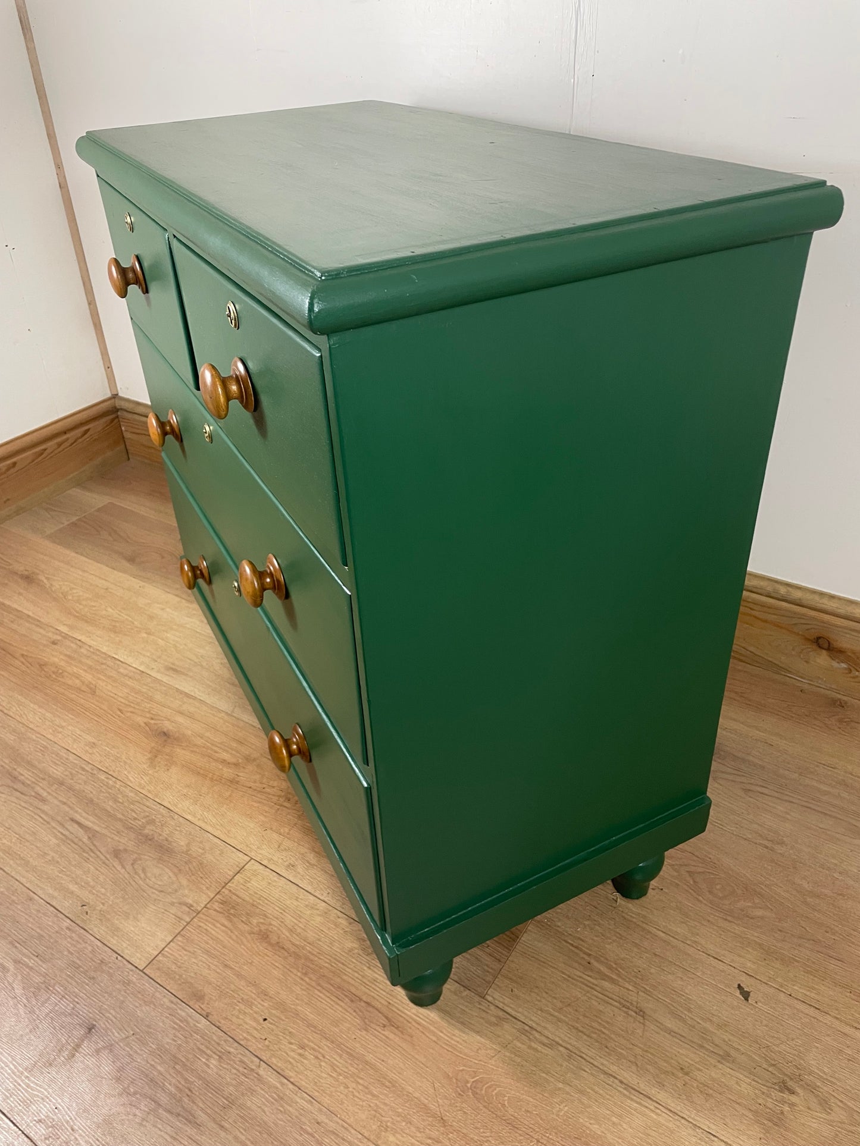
From the lens, the bottom drawer at x=284, y=699 is about 5 feet away.
